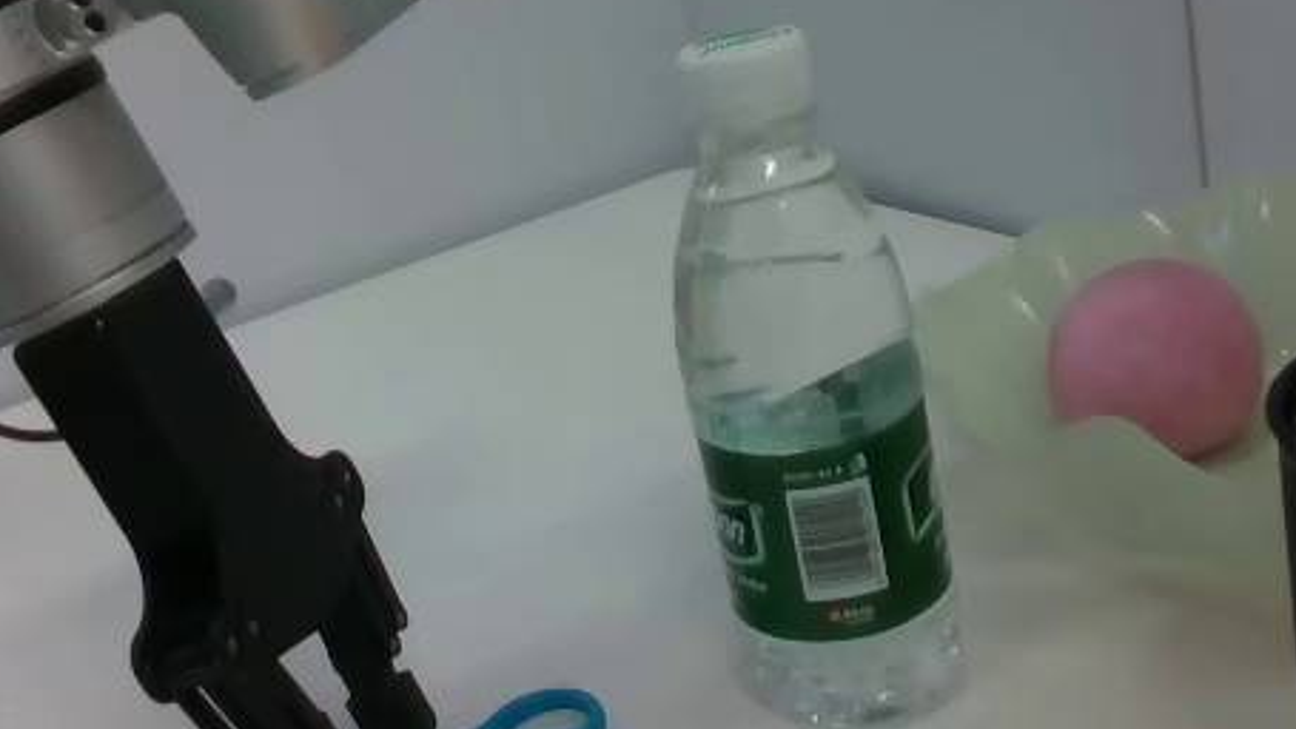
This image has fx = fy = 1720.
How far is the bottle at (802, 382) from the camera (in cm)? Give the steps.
True size ≈ 18.0 cm
Opposite edges: (744, 32), (859, 723)
Size in pixels = √((859 − 744)² + (723 − 32)²) = 701 px
Depth = focal length × true size / size in pixels = 1720 × 18.0 / 701 = 44.2 cm
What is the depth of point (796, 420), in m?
0.417
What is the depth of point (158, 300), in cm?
38.7
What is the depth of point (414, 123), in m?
0.915
